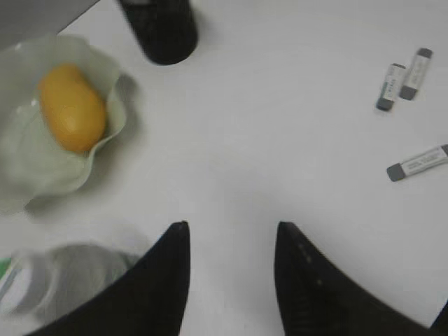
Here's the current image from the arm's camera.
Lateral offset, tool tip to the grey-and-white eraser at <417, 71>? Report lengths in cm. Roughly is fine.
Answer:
Just about 21 cm right.
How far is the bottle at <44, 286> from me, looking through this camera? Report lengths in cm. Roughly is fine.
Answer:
The camera is 20 cm from the bottle at <44, 286>.
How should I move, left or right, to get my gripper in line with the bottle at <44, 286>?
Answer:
Should be left.
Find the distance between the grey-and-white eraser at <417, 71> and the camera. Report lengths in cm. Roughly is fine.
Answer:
Depth: 38 cm.
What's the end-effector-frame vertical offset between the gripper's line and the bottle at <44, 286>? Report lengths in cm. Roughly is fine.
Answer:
Just 7 cm down.
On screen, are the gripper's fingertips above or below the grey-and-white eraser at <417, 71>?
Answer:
In the image, the gripper's fingertips are below the grey-and-white eraser at <417, 71>.
